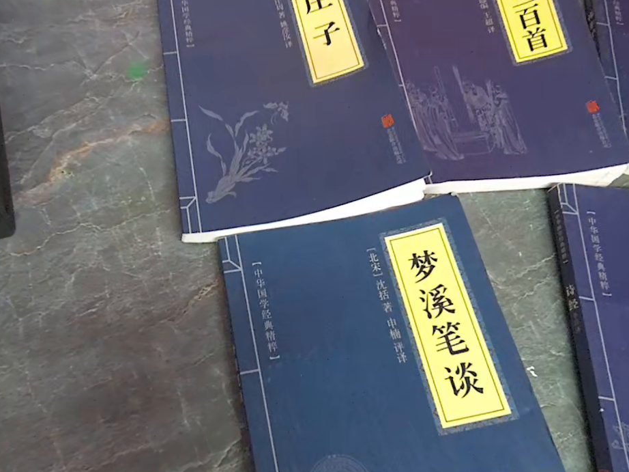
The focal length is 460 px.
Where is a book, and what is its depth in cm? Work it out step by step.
Position in the image: (368, 395)
Edges: (255, 468), (543, 415)
Size in pixels = sqrt((543 - 255)**2 + (468 - 415)**2) = 293 px
Real size ~ 12.9 cm
Depth = focal length * real size / size in pixels = 460 * 12.9 / 293 = 20.3 cm
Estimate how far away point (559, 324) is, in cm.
25.0
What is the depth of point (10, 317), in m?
0.226
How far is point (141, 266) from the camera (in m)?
0.242
